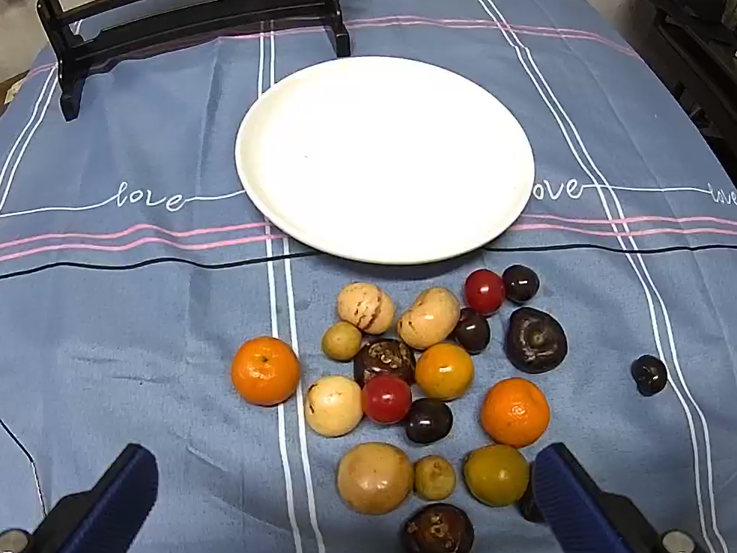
Suppose the red tomato @ [387, 395] gets towed away from the large dark wrinkled fruit @ [537, 344]. Which side of the red tomato @ [387, 395] is at the back, left or right? right
If a box is put right beside the large dark wrinkled fruit @ [537, 344] on its right-hand side in the picture, is it horizontally closer to the red tomato @ [387, 395] than the large dark wrinkled fruit @ [537, 344] is? no
